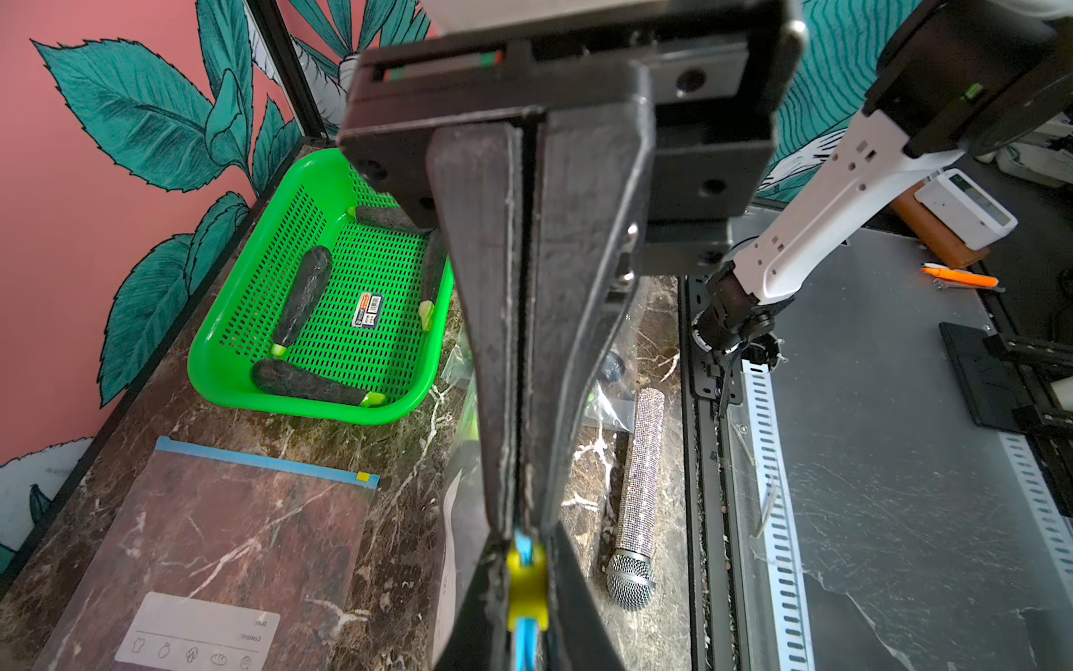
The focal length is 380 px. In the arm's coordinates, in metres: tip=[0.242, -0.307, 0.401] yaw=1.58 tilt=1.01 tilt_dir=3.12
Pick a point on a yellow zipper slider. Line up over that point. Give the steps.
Yellow zipper slider: at (526, 586)
Spot straight below the gripper: (527, 537)
Error right in the image ≈ -0.001 m
Error up in the image ≈ -0.009 m
Image right, in the arm's axes = (cos(yaw), sin(yaw)) = (cos(1.58), sin(1.58)) = (-0.009, 1.000)
Image up, in the arm's axes = (-sin(yaw), cos(yaw)) = (-1.000, -0.009)
Move = error right · image right + error up · image up = -0.001 · (-0.009, 1.000) + (-0.009) · (-1.000, -0.009) = (0.009, -0.001) m
Goal = tip + move = (0.242, -0.307) + (0.009, -0.001) = (0.251, -0.308) m
Distance to move = √(0.009² + (-0.001)²) = 0.009 m
Lined up to begin with (within 0.02 m)? 0.009 < 0.02, so yes
